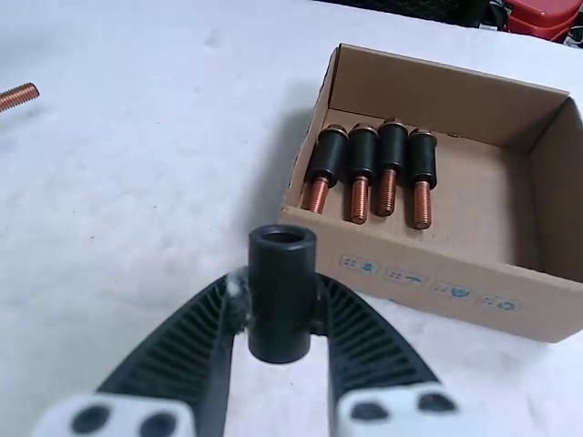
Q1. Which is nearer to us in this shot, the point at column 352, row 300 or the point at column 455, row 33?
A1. the point at column 352, row 300

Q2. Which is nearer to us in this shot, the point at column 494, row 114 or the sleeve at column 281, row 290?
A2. the sleeve at column 281, row 290

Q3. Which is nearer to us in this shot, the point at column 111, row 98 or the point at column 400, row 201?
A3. the point at column 400, row 201

